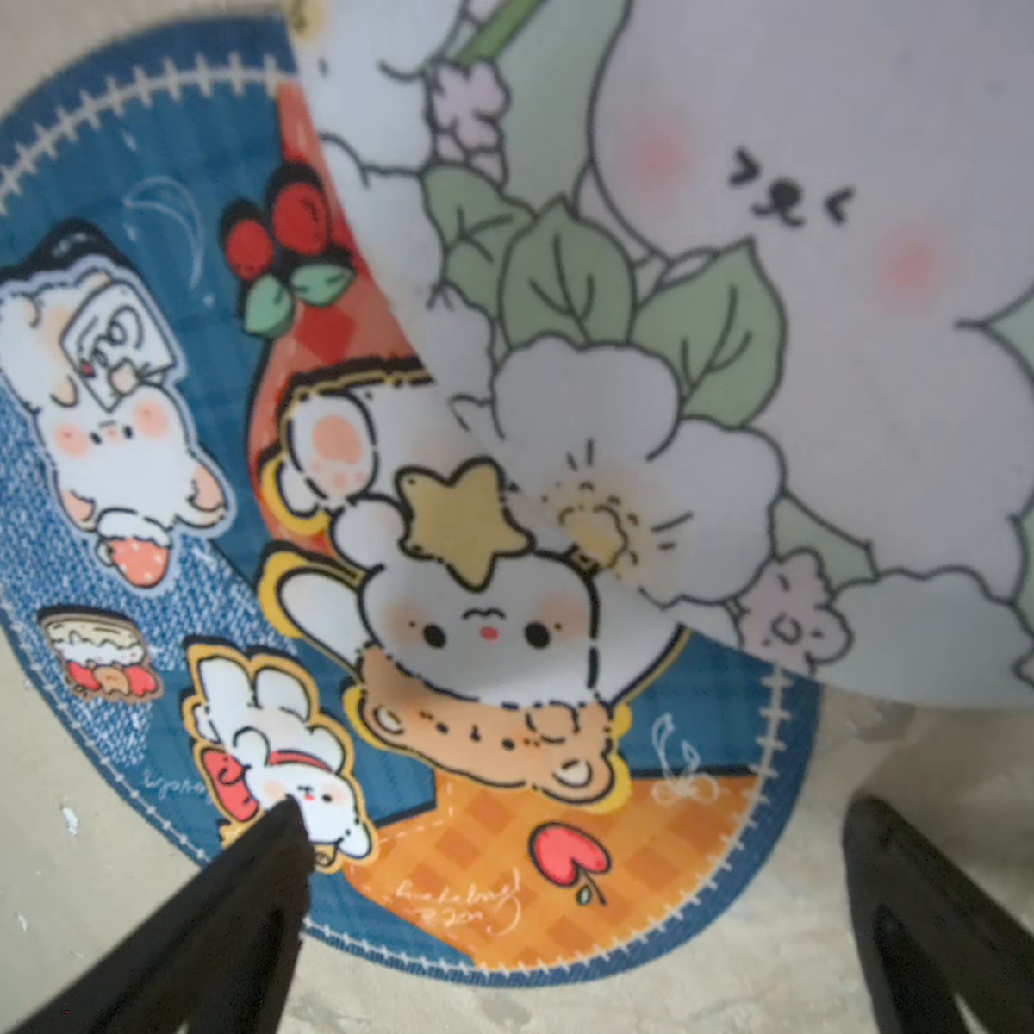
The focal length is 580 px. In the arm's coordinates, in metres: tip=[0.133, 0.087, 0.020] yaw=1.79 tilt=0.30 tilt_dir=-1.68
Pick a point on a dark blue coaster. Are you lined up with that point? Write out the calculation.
Dark blue coaster: at (119, 537)
Where the gripper would land: (599, 784)
Offset right in the image ≈ -0.101 m
Offset up in the image ≈ 0.034 m
Image right, in the arm's axes = (cos(yaw), sin(yaw)) = (cos(1.79), sin(1.79)) = (-0.217, 0.976)
Image up, in the arm's axes = (-sin(yaw), cos(yaw)) = (-0.976, -0.217)
Move = offset right · image right + offset up · image up = -0.101 · (-0.217, 0.976) + 0.034 · (-0.976, -0.217) = (-0.011, -0.106) m
Goal = tip + move = (0.133, 0.087) + (-0.011, -0.106) = (0.122, -0.019) m
Length of the move = √((-0.011)² + (-0.106)²) = 0.107 m
Lined up (within 0.02 m)? 0.107 ≥ 0.02, so no
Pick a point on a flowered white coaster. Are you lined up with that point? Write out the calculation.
Flowered white coaster: at (924, 358)
Where the gripper would land: (599, 784)
Offset right in the image ≈ 0.039 m
Offset up in the image ≈ 0.073 m
Image right, in the arm's axes = (cos(yaw), sin(yaw)) = (cos(1.79), sin(1.79)) = (-0.217, 0.976)
Image up, in the arm's axes = (-sin(yaw), cos(yaw)) = (-0.976, -0.217)
Move = offset right · image right + offset up · image up = 0.039 · (-0.217, 0.976) + 0.073 · (-0.976, -0.217) = (-0.080, 0.022) m
Goal = tip + move = (0.133, 0.087) + (-0.080, 0.022) = (0.053, 0.109) m
Length of the move = √((-0.080)² + 0.022²) = 0.083 m
Lined up (within 0.02 m)? 0.083 ≥ 0.02, so no
